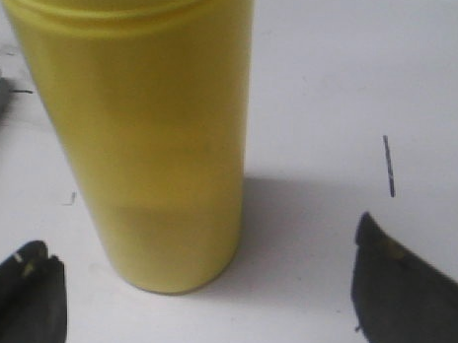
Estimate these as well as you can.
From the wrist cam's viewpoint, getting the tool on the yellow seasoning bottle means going up.
